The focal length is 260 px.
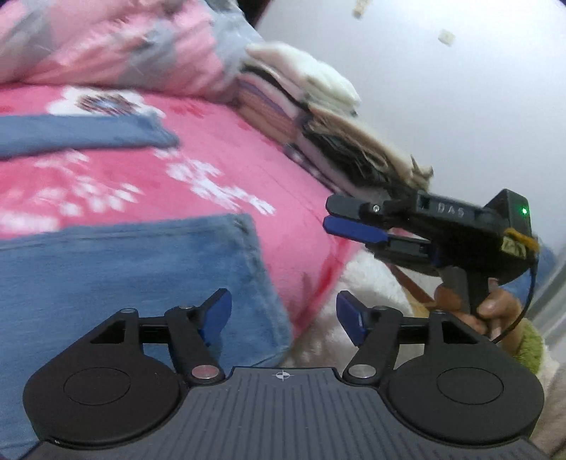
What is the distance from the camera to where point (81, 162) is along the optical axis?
0.205 metres

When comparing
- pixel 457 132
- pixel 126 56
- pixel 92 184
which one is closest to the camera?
pixel 92 184

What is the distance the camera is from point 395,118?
1.301m

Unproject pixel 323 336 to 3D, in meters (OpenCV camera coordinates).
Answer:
(0.044, 0.115, 0.279)

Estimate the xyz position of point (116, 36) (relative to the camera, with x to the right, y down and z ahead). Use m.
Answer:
(-0.353, -0.415, 0.356)

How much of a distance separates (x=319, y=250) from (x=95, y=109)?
1.434ft

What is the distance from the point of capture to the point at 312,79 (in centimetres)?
50.4

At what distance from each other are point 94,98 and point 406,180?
1.969 ft

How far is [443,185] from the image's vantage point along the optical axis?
1227 mm

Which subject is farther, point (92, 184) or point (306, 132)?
point (306, 132)

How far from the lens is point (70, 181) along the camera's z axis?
0.177 meters

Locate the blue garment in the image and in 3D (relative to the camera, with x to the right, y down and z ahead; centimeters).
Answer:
(134, 276), at (-9.7, 2.8, 15.2)

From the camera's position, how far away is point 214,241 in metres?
0.212

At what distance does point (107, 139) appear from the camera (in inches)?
9.80

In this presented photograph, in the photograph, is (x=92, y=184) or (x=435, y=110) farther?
(x=435, y=110)

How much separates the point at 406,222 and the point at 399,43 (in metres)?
1.603

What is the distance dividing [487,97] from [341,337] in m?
1.541

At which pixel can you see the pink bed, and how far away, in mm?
(226,148), 404 mm

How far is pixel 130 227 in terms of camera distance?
175 millimetres
